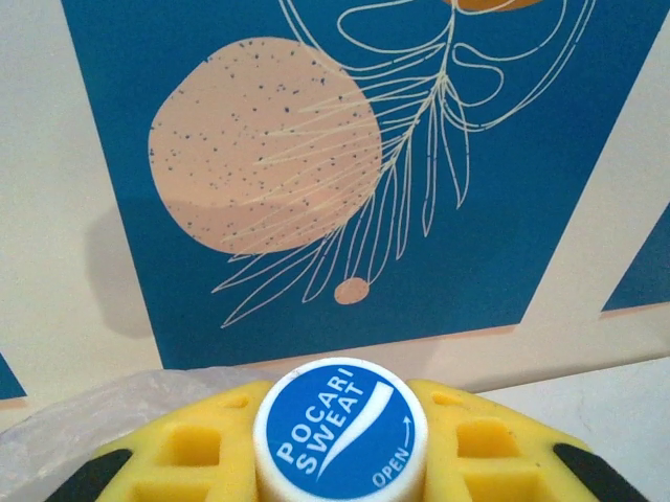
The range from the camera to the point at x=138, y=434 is 6.8 centimetres.
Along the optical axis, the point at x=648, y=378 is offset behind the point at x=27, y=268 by 30.5 centimetres.
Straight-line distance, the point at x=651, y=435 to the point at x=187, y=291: 61.2 centimetres.
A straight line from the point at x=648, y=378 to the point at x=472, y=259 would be 42.6 centimetres long.
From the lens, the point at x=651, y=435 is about 53.9 centimetres away.
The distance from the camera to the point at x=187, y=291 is 36.0 centimetres.
